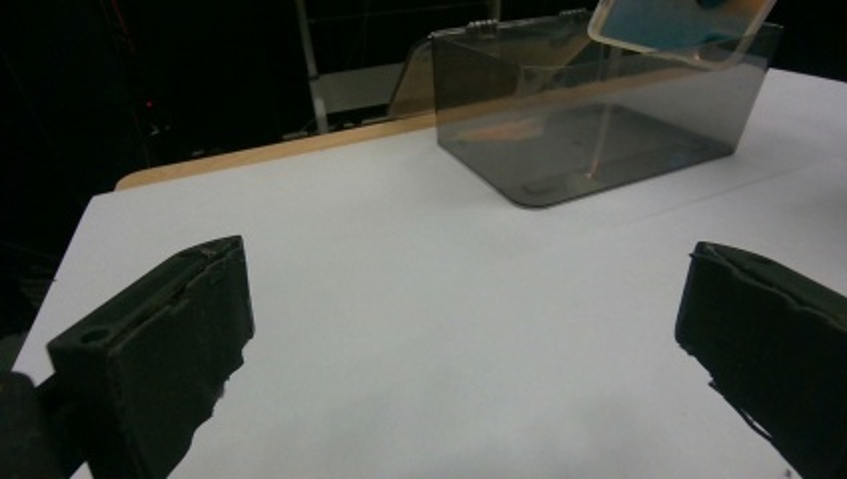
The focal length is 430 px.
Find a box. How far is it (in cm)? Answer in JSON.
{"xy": [572, 114], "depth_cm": 27.5}
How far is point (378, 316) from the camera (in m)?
0.23
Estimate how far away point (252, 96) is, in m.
1.61
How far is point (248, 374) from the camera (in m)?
0.20
